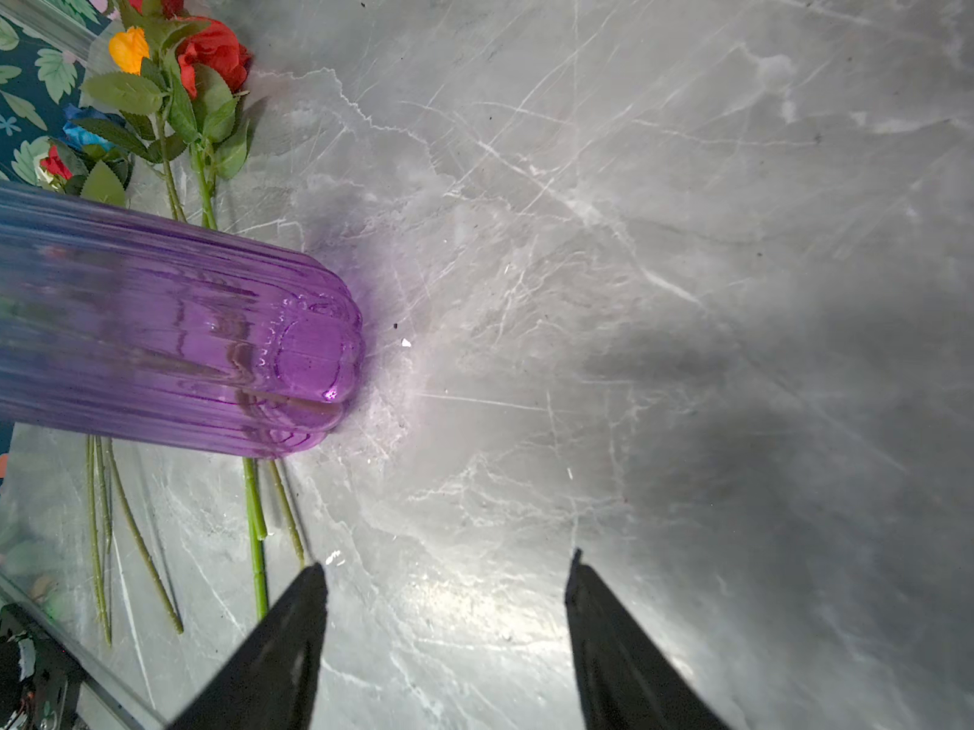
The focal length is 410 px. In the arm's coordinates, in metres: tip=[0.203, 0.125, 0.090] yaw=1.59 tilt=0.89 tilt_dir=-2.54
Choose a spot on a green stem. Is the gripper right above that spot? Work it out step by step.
Green stem: at (117, 482)
Where the gripper would land: (552, 534)
Offset right in the image ≈ -0.386 m
Offset up in the image ≈ 0.010 m
Image right, in the arm's axes = (cos(yaw), sin(yaw)) = (cos(1.59), sin(1.59)) = (-0.019, 1.000)
Image up, in the arm's axes = (-sin(yaw), cos(yaw)) = (-1.000, -0.019)
Move = offset right × image right + offset up × image up = -0.386 × (-0.019, 1.000) + 0.010 × (-1.000, -0.019) = (-0.003, -0.386) m
Target = tip + move = (0.203, 0.125) + (-0.003, -0.386) = (0.200, -0.261) m
Length of the move = √((-0.003)² + (-0.386)²) = 0.386 m
Lined up (within 0.02 m)? 0.386 ≥ 0.02, so no
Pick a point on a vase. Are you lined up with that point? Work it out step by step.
Vase: at (28, 305)
Where the gripper would land: (552, 534)
Offset right in the image ≈ -0.134 m
Offset up in the image ≈ 0.076 m
Image right, in the arm's axes = (cos(yaw), sin(yaw)) = (cos(1.59), sin(1.59)) = (-0.019, 1.000)
Image up, in the arm's axes = (-sin(yaw), cos(yaw)) = (-1.000, -0.019)
Move = offset right × image right + offset up × image up = -0.134 × (-0.019, 1.000) + 0.076 × (-1.000, -0.019) = (-0.073, -0.135) m
Target = tip + move = (0.203, 0.125) + (-0.073, -0.135) = (0.130, -0.010) m
Length of the move = √((-0.073)² + (-0.135)²) = 0.153 m
Lined up (within 0.02 m)? 0.153 ≥ 0.02, so no
